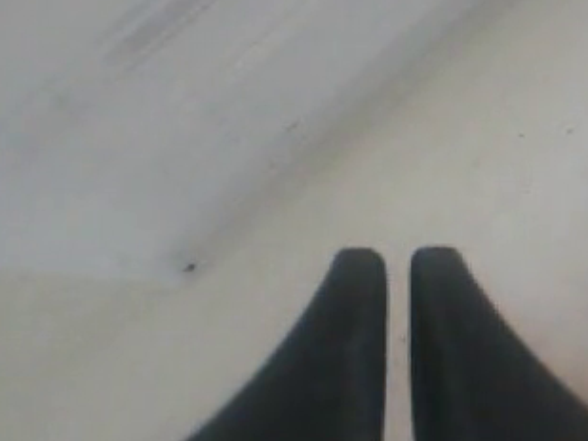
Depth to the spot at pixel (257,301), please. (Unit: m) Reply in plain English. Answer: It's 0.349 meters away.
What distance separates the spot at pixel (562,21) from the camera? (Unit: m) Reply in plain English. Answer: 0.338 meters, roughly.
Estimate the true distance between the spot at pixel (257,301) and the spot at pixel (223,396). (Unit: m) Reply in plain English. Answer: My estimate is 0.035 meters.
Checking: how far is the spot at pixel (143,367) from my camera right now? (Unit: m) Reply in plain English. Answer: 0.355 meters, roughly.
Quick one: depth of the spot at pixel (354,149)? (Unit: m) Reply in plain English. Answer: 0.349 meters from the camera.
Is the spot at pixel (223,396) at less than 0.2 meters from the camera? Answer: nope
